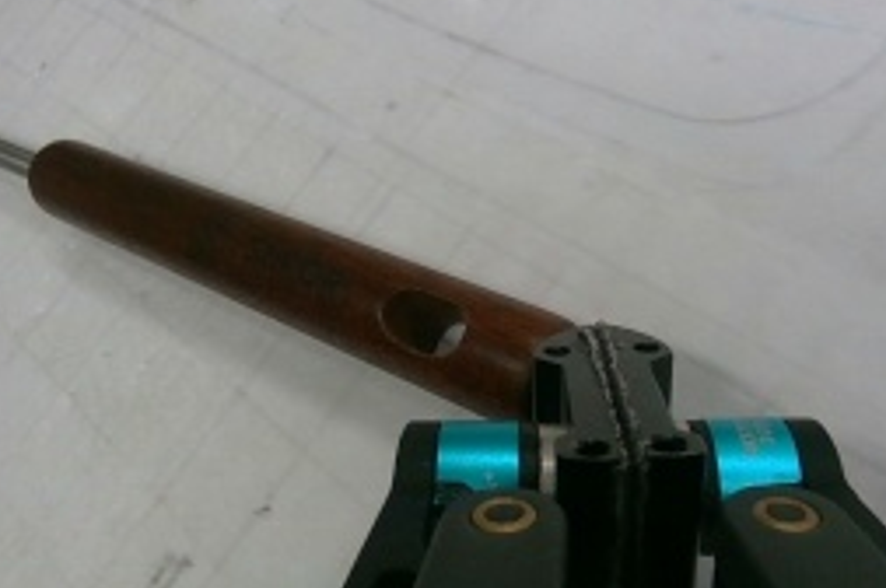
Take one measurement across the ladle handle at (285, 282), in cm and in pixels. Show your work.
Actual size ≈ 1.7 cm
Edge pixels: (273, 316), (306, 224)
Size in the image = √((306 - 273)² + (316 - 224)²) = 98 px
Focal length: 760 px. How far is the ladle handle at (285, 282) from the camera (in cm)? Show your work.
Distance = focal length × actual size / size in the image = 760 × 1.7 / 98 = 13.2 cm
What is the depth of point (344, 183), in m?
0.148
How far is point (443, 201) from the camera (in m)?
0.138
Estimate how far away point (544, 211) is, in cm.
13.0
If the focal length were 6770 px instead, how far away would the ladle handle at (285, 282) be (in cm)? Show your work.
Distance = focal length × actual size / size in the image = 6770 × 1.7 / 98 = 117.4 cm
